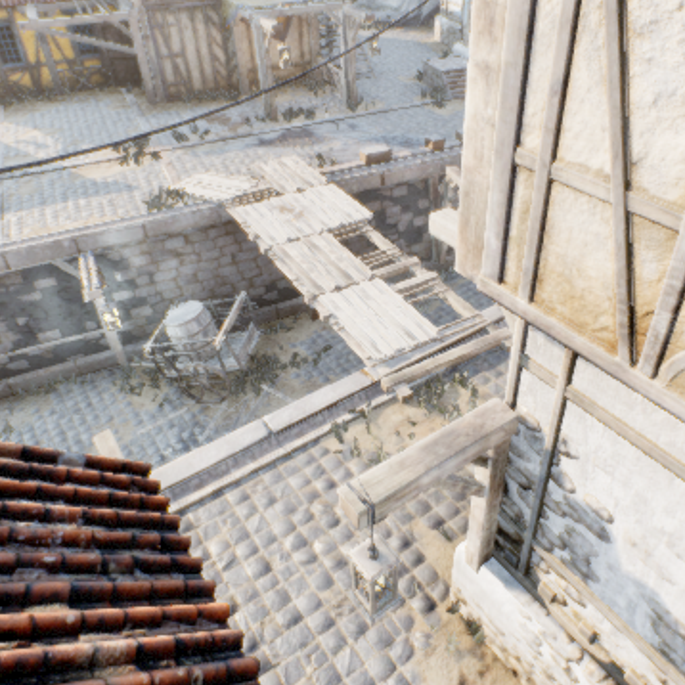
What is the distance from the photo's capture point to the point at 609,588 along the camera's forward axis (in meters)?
4.66

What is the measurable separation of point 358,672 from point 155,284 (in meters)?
11.0

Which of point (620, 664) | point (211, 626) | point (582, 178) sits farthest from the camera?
point (620, 664)

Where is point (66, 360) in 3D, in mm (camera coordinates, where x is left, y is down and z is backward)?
(6486, 407, -14944)

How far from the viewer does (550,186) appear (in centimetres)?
336

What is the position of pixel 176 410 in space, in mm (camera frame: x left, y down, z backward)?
(3651, 1499, -14000)

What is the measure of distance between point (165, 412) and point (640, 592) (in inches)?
447

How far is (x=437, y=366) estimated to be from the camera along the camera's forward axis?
9.39m

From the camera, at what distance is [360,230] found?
13.2 metres

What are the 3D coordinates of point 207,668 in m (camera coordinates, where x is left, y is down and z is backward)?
(0.66, 1.61, -3.13)

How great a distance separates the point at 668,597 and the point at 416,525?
141 inches

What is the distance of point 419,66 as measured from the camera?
23.5 metres

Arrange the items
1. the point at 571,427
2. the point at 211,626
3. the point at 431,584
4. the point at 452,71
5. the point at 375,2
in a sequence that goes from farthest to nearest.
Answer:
the point at 375,2 → the point at 452,71 → the point at 431,584 → the point at 571,427 → the point at 211,626

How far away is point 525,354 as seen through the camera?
14.5 ft

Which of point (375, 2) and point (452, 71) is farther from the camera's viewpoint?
point (375, 2)

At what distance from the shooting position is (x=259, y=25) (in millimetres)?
17374

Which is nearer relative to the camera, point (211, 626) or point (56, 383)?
point (211, 626)

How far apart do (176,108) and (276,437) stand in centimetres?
1569

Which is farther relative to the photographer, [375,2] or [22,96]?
[375,2]

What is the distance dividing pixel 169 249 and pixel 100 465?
1124 centimetres

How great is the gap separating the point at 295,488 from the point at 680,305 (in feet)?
19.3

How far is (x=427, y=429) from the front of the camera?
864 cm

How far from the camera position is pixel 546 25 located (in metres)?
3.00
